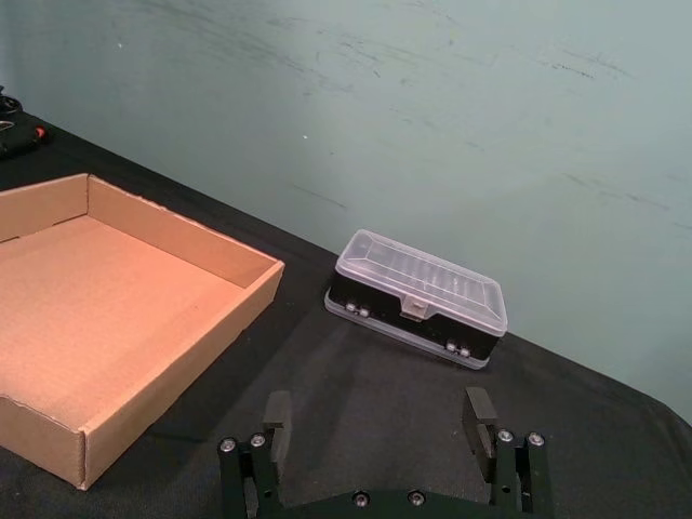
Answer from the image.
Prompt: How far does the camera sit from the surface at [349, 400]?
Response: ~302 millimetres.

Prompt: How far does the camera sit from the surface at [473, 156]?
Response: ~651 millimetres.

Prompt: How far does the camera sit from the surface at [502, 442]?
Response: ~131 millimetres.

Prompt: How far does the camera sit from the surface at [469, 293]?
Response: ~395 millimetres.

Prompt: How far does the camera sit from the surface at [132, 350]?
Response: ~274 millimetres.

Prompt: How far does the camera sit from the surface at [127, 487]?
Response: ~205 millimetres.

